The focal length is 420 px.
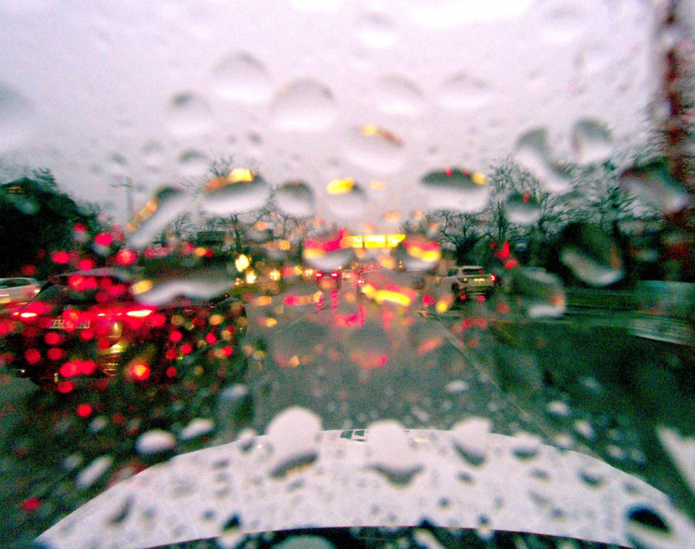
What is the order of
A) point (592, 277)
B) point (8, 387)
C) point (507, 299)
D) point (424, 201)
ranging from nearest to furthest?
point (8, 387), point (507, 299), point (592, 277), point (424, 201)

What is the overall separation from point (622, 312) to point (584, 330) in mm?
3457

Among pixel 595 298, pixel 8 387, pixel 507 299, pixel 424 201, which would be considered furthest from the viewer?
pixel 424 201

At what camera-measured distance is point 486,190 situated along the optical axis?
43737 millimetres

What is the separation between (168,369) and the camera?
5622 millimetres

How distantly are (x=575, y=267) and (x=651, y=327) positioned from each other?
964 inches

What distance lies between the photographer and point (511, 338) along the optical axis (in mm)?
8453

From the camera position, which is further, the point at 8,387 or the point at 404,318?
the point at 404,318

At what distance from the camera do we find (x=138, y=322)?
16.1ft

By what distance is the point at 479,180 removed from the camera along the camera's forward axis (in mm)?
35240

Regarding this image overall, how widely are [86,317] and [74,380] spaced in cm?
63

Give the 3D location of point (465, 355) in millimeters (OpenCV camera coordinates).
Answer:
(2079, 1382, 7292)

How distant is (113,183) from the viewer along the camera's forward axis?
22.3m

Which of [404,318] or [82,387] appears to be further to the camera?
[404,318]

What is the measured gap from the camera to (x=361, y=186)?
235 feet

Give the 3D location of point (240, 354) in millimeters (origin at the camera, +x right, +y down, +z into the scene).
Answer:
(-1892, 1420, 7744)

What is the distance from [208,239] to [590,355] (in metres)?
57.6

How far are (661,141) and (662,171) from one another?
0.42 metres

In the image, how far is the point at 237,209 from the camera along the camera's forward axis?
35.0 meters

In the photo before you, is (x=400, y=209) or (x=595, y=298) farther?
(x=400, y=209)

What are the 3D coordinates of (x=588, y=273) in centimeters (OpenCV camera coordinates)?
(1430, -9, 2435)

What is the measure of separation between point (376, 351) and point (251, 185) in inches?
1745

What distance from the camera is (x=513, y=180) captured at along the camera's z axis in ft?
125
